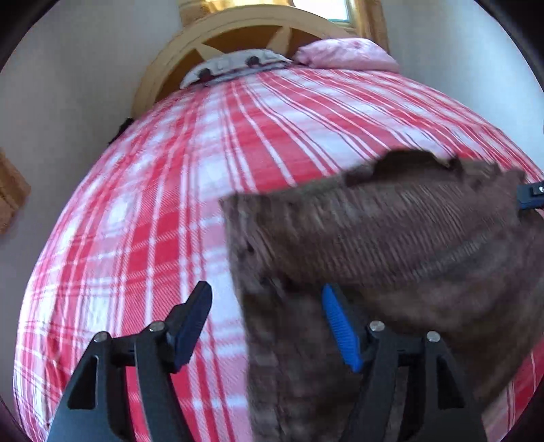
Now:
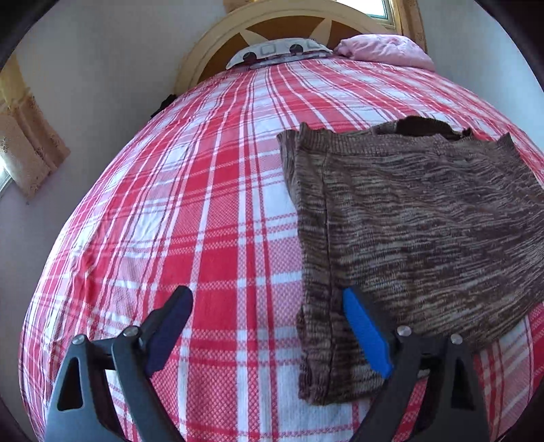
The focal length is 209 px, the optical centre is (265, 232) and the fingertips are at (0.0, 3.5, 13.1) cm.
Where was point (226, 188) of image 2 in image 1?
[167, 274]
